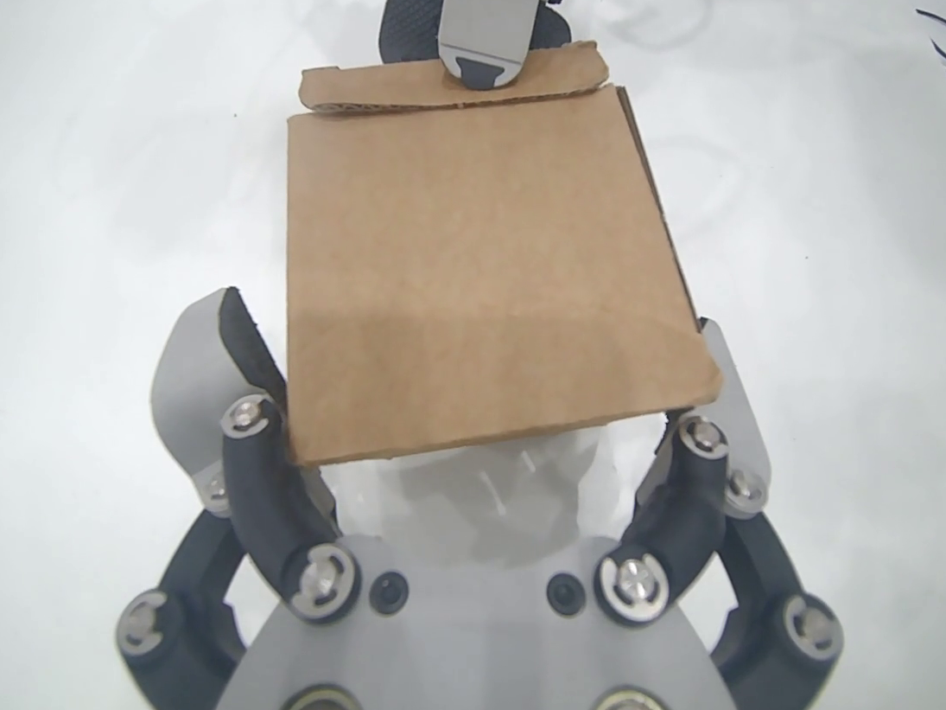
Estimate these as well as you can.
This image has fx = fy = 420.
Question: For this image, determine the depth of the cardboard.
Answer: 9.1 centimeters or so.

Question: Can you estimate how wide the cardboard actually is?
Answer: About 8.6 centimeters across.

